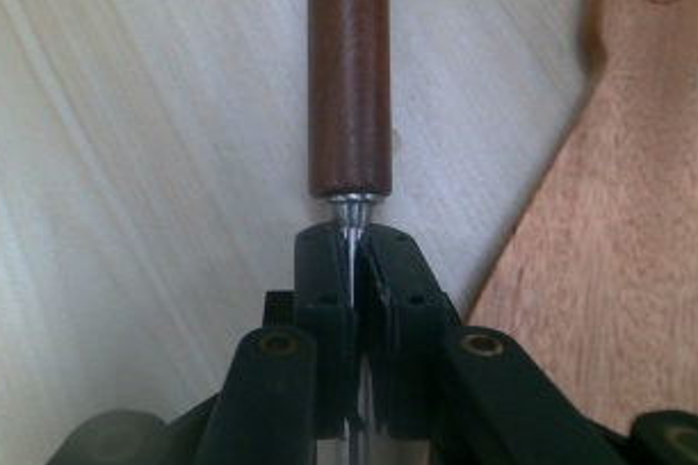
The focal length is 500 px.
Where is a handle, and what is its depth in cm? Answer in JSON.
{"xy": [350, 99], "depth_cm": 8.9}
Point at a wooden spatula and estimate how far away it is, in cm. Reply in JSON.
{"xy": [626, 290], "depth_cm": 10.6}
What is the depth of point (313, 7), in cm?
9.3
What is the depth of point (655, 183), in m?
0.102
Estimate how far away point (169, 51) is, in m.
0.120
